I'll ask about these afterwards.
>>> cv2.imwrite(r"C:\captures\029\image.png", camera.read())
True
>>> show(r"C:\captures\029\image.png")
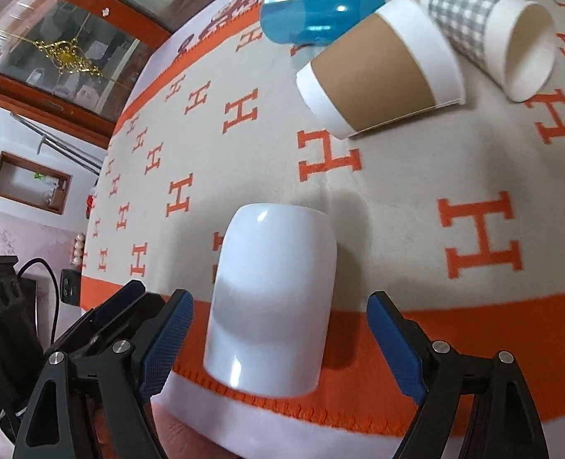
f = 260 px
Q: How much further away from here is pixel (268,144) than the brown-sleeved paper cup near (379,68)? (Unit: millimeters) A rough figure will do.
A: 107
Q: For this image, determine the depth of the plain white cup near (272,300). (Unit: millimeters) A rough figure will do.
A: 106
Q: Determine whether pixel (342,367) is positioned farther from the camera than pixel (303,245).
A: Yes.
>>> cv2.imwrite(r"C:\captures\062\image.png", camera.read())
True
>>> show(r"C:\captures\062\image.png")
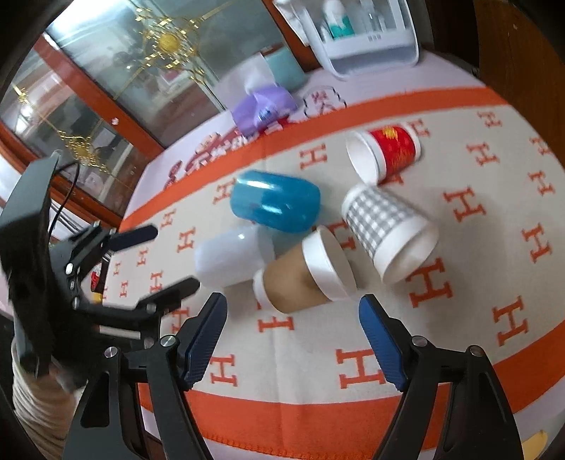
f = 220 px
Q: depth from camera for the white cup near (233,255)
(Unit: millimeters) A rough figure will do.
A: 244
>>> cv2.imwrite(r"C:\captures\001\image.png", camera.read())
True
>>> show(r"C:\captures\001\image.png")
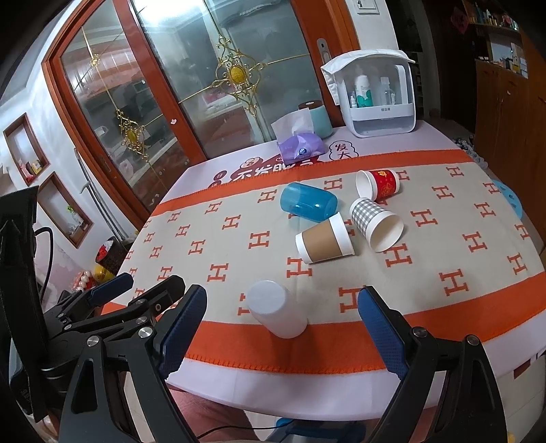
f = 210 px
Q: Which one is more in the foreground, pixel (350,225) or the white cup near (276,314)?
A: white cup near (276,314)
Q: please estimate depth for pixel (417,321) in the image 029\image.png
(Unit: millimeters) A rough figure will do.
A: 118
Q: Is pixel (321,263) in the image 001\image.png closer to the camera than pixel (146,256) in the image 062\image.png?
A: Yes.
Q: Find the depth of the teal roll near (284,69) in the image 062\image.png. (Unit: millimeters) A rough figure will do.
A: 422
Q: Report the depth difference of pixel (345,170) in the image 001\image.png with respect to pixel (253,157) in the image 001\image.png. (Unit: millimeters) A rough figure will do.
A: -246
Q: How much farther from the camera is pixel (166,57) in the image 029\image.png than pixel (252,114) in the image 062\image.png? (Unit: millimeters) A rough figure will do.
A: 104
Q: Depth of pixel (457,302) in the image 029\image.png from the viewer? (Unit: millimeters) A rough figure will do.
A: 107
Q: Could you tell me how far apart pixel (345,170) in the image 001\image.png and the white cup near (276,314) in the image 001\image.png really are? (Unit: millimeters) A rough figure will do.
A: 442
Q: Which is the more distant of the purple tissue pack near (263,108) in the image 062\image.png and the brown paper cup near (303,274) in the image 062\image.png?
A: purple tissue pack
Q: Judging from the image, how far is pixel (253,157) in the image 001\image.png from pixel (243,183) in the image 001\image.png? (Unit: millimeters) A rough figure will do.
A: 189
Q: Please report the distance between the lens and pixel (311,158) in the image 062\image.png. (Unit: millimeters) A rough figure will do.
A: 336
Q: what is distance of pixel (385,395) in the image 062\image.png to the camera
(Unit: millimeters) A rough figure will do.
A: 162
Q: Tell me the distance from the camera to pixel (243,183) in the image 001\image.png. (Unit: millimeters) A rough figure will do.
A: 658
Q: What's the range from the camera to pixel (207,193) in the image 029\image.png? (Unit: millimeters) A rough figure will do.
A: 240
